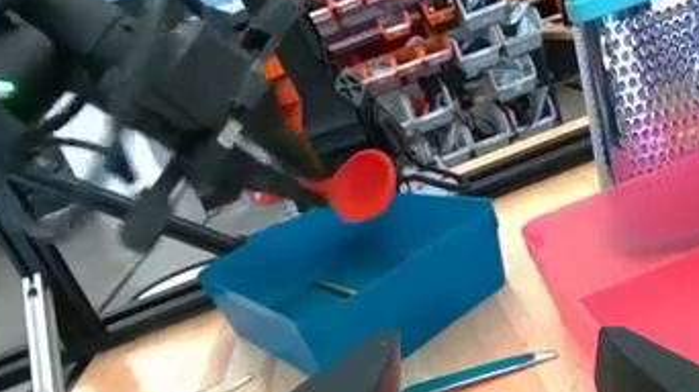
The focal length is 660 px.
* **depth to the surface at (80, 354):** 73.7 cm.
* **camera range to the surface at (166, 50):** 37.7 cm.
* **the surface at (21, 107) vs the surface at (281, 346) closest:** The surface at (21, 107).
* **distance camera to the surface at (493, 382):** 40.3 cm.
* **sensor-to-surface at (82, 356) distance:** 73.8 cm.
